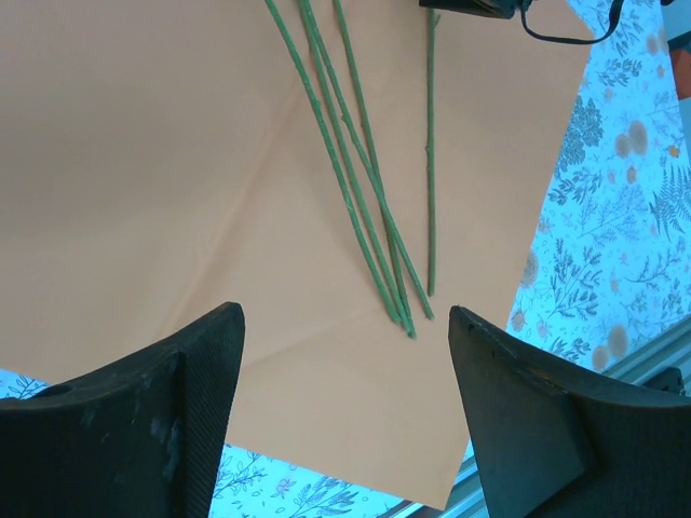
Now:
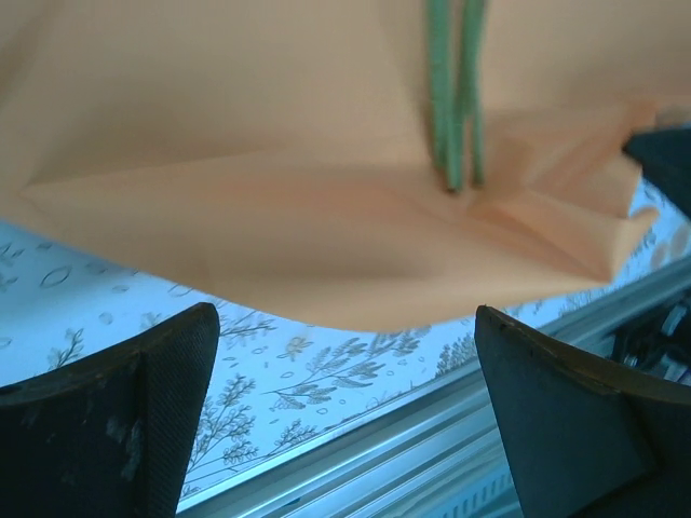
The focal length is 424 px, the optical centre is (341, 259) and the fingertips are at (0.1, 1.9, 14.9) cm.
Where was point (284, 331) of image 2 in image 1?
[273, 476]
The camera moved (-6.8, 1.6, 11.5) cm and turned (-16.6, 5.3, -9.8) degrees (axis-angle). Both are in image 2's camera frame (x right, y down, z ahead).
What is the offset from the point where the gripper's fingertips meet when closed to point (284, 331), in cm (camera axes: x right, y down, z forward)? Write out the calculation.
Match in image 1: (273, 476)
Lens distortion: small
With the camera's turn undone = (273, 476) rotated by (16.6, -5.3, 9.8) degrees = (217, 325)
Parallax in x = 217 - 284 = -67 px
Pixels from centre = 217 - 341 = -124 px
Depth = (focal length × move right - pixels from centre × move ahead) / parallax = (424 × (-6.8) - (-124) × 11.5) / (-67) = (-2883.2 - (-1426)) / (-67) = -1457.2 / (-67) = 21.7 cm
Right of the camera = (x - centre x) × depth / focal length = (284 - 341) × 21.7 / 424 = -2.9 cm
Down from the camera = (y - centre y) × depth / focal length = (331 - 259) × 21.7 / 424 = 3.7 cm
Offset = (right, down, depth) - fingertips = (-2.9, 3.7, 21.7) - (0.1, 1.9, 14.9) = (-3.0, 1.8, 6.8) cm
Would closing now pinch that exact spot? no
